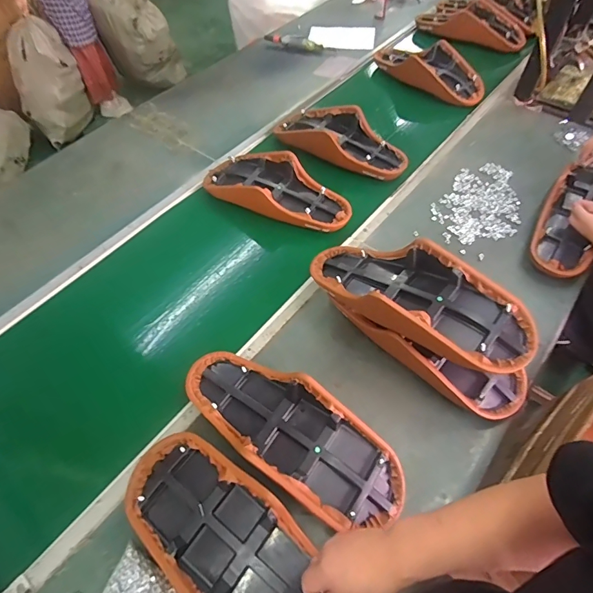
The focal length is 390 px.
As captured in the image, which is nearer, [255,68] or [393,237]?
[393,237]

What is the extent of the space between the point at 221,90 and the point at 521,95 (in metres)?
1.183

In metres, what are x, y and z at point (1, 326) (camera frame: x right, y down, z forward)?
(-0.781, 0.080, 1.027)

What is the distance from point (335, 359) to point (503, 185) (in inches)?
31.12

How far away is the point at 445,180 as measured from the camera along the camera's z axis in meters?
1.211

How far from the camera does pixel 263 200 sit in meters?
1.099

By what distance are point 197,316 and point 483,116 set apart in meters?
1.179

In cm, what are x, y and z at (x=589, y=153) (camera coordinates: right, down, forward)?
(85.6, -41.9, 115.4)

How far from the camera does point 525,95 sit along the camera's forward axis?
1.459 m

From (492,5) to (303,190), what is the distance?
147.3cm

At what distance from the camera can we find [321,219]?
1.115 m

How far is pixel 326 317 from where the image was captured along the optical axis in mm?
957

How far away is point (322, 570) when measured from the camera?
0.460m

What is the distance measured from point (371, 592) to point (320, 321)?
588mm

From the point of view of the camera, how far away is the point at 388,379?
33.31 inches

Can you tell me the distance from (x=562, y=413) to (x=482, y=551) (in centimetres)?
64.9

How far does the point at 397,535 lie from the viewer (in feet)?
1.445

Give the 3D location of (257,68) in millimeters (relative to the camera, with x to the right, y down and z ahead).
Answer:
(-173, -1018, 1728)

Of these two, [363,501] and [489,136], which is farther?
[489,136]

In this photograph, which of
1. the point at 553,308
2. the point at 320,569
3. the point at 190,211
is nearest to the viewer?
the point at 320,569

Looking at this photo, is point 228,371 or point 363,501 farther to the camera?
point 228,371

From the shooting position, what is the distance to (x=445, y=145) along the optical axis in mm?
1349

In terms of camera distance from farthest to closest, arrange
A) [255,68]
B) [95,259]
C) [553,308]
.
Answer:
[255,68]
[95,259]
[553,308]
